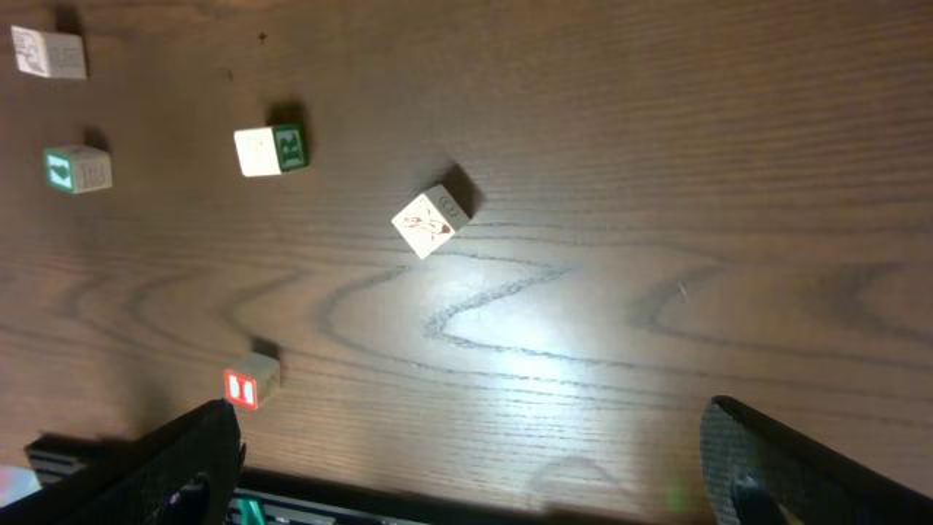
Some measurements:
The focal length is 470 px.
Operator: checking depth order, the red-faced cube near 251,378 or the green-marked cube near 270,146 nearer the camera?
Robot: The green-marked cube.
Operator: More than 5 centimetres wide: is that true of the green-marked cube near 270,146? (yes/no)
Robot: No.
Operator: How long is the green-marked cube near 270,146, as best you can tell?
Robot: 4.2 centimetres.
